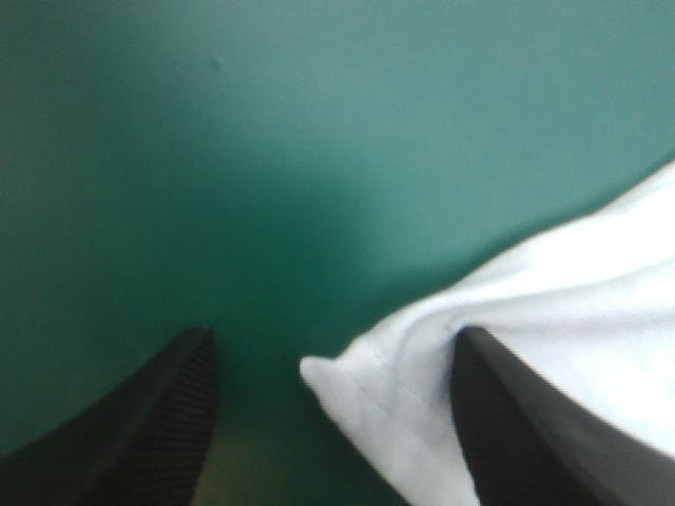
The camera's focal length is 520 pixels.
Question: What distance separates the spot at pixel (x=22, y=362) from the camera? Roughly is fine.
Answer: about 12 centimeters

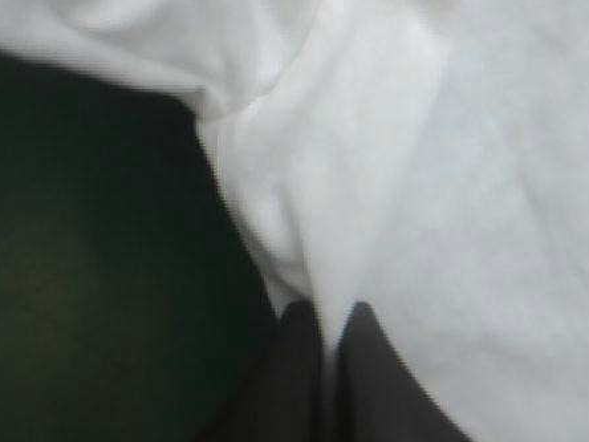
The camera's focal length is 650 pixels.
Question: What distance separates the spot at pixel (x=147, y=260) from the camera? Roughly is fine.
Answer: about 14 centimeters

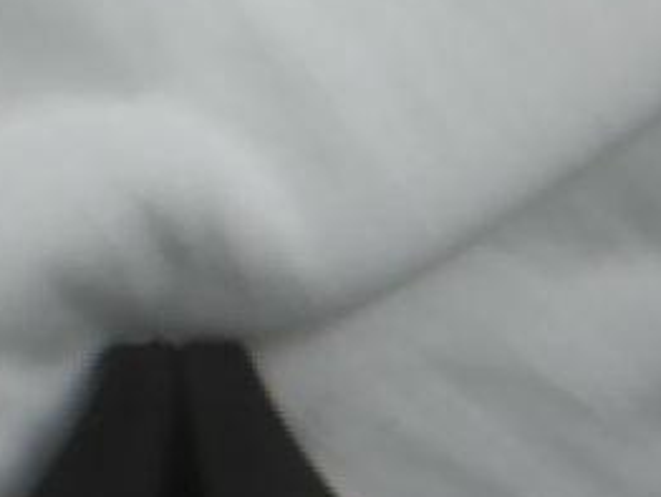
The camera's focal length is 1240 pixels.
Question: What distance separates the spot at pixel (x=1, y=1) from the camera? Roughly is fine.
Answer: about 11 centimeters

